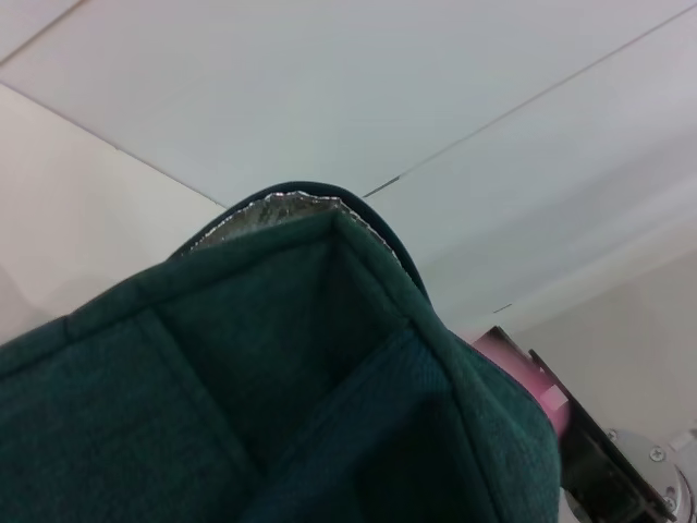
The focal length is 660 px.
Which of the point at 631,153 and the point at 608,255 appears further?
the point at 608,255

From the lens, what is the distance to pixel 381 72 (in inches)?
20.43

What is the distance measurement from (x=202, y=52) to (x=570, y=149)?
19.30 inches

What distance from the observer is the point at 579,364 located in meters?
1.55

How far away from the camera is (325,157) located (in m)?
0.60

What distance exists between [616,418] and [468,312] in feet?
1.71

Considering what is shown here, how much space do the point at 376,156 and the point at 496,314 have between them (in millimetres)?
796

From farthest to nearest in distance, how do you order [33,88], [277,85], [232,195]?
[232,195]
[277,85]
[33,88]

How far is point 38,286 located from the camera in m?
0.34

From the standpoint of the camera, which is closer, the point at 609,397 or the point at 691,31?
the point at 691,31

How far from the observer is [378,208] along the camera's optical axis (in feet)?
2.40

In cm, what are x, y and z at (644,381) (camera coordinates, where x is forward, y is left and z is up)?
(150.7, -68.0, -26.5)

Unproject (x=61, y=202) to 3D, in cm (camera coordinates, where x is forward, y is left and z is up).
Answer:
(39.8, 16.7, 3.7)

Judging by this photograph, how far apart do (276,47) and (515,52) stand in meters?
0.22

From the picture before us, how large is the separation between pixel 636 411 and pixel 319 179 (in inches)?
46.49

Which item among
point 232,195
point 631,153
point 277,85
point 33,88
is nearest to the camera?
point 33,88

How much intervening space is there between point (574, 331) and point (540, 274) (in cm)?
42.6

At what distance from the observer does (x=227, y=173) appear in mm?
569

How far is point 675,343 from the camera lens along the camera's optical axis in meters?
1.50

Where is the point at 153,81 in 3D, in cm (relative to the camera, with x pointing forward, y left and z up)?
(44.2, 12.5, 12.1)

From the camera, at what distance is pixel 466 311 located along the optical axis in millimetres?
1248

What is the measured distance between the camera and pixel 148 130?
485 millimetres

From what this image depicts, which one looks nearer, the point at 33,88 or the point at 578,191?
the point at 33,88
